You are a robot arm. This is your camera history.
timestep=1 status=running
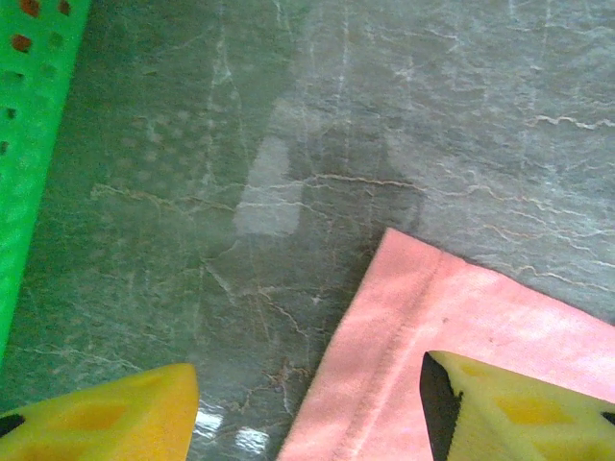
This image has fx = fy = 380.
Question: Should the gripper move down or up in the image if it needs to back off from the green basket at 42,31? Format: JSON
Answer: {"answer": "down"}

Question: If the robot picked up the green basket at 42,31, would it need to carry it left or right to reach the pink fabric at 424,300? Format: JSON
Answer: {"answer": "right"}

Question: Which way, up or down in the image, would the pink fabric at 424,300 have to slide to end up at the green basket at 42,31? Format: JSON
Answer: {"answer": "up"}

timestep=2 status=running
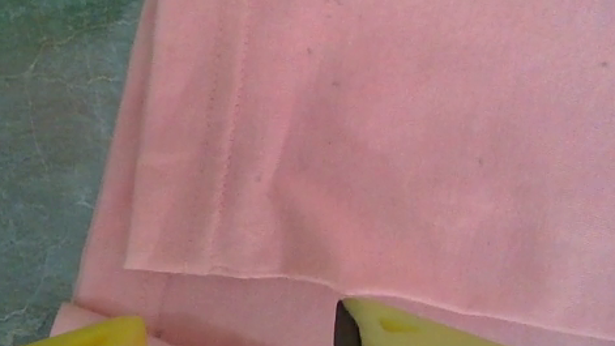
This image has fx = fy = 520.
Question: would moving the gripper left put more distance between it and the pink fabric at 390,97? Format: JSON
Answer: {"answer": true}

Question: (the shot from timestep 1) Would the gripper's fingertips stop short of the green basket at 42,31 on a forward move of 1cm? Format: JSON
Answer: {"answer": true}

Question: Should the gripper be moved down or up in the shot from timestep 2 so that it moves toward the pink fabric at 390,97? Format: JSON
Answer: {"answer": "up"}

